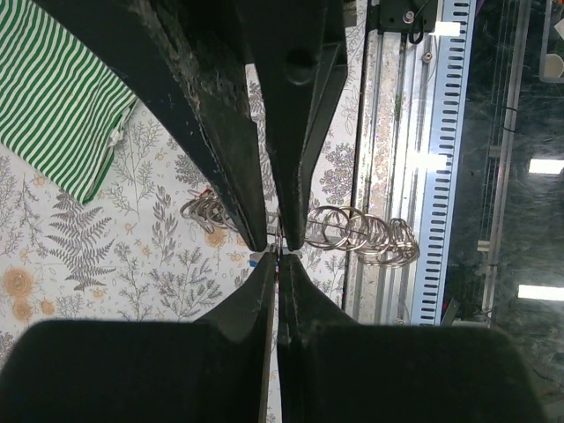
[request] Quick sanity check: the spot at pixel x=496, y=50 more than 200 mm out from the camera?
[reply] Yes.
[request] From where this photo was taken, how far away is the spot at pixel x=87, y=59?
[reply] 445 mm.
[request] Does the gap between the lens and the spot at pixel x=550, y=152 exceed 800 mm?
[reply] No.
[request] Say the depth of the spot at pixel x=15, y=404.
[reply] 29 mm.
